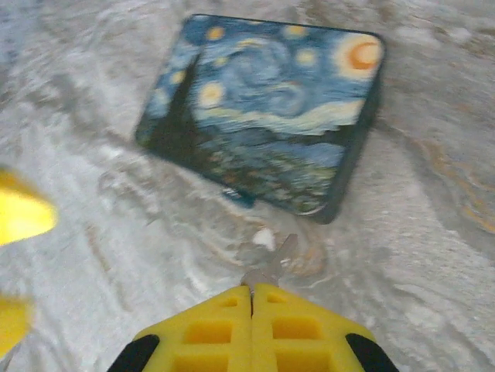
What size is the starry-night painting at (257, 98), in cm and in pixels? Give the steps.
Actual span ≈ 12.7 cm
Endpoints: (224, 184), (287, 24)
Apparent span = √((287 - 224)² + (184 - 24)²) = 172 px
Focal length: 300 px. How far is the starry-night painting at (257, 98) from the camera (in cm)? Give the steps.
Distance = focal length × actual span / apparent span = 300 × 12.7 / 172 = 22.2 cm
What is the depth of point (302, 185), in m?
0.19
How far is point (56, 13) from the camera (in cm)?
48.8
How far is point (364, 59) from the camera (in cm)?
19.3
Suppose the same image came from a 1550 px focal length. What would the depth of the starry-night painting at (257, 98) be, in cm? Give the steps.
Distance = focal length × actual span / apparent span = 1550 × 12.7 / 172 = 114.4 cm
